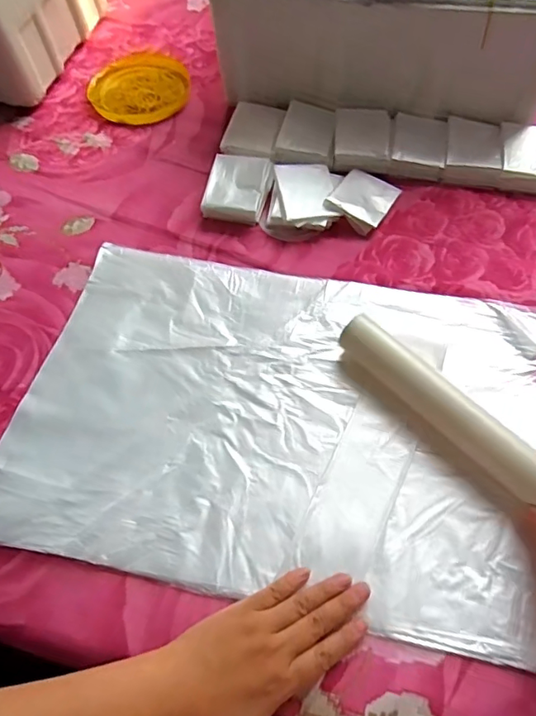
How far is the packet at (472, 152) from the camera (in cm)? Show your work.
Endpoints: (472, 120), (472, 186)
Actual size ≈ 8.0 cm
Apparent size = 186 − 120 = 66 px
Focal length ≈ 540 px
Distance = focal length × actual size / apparent size = 540 × 8.0 / 66 = 65.5 cm
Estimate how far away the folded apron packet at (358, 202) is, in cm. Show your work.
Endpoints: (395, 186), (356, 232)
Actual size ≈ 6.9 cm
Apparent size = √((395 − 356)² + (232 − 186)²) = 60 px
Distance = focal length × actual size / apparent size = 540 × 6.9 / 60 = 62.1 cm
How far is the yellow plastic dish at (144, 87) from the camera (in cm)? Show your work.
Endpoints: (86, 88), (190, 87)
Actual size ≈ 14.4 cm
Apparent size = √((190 − 86)² + (88 − 87)²) = 104 px
Distance = focal length × actual size / apparent size = 540 × 14.4 / 104 = 74.8 cm
